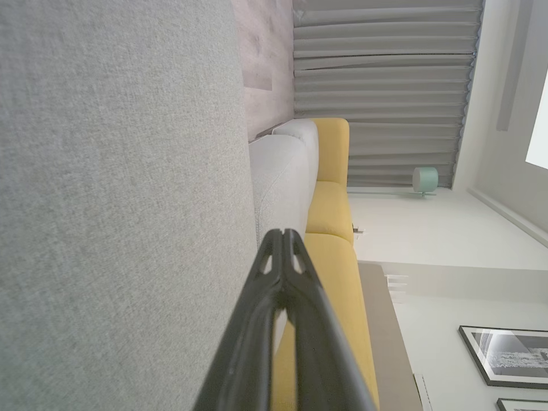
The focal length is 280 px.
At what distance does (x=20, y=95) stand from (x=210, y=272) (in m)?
0.180

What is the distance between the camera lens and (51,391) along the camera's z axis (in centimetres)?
11.2

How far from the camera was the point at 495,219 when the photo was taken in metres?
2.625

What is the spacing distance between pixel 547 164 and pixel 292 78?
8.734 ft

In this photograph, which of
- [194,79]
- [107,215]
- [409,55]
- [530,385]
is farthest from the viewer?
[409,55]

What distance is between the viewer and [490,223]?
8.294 ft

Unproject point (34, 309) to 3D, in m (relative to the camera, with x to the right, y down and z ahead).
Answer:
(-0.094, 0.040, 0.106)

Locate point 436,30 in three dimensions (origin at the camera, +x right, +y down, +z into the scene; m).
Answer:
(1.792, -1.931, 3.025)

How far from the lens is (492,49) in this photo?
2.941 m

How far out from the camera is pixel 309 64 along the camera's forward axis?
11.065 ft

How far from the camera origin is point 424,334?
1.680 metres

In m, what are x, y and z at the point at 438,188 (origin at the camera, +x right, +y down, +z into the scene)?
(2.182, -0.232, 3.626)

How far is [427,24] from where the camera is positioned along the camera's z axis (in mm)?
3024

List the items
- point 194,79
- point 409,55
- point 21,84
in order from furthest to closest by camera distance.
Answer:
point 409,55 → point 194,79 → point 21,84

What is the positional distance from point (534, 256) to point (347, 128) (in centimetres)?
188.1

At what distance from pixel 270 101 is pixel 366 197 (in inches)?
70.62

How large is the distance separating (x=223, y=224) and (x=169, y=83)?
0.134 metres

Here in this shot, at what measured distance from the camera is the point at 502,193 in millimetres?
2902

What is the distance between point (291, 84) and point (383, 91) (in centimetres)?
111.0

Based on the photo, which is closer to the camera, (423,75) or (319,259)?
(319,259)

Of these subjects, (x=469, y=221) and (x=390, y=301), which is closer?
(x=390, y=301)

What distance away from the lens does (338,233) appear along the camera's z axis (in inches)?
70.51
